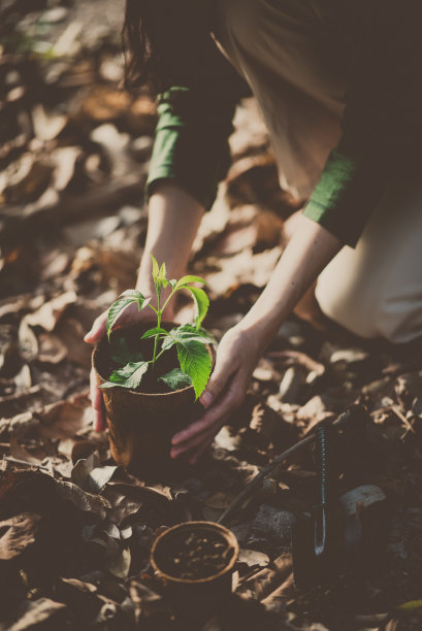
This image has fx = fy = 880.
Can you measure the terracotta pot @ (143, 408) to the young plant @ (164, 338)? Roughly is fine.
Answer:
About 3 in
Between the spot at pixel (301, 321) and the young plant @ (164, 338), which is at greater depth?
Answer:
The spot at pixel (301, 321)
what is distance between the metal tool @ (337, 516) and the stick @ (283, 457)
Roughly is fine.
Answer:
About 4 in
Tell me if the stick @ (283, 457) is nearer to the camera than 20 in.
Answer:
No
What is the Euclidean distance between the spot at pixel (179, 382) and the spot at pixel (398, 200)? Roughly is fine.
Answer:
About 18 in
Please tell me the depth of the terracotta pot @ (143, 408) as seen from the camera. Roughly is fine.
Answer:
About 39 in
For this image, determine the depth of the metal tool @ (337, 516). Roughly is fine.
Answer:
About 38 in
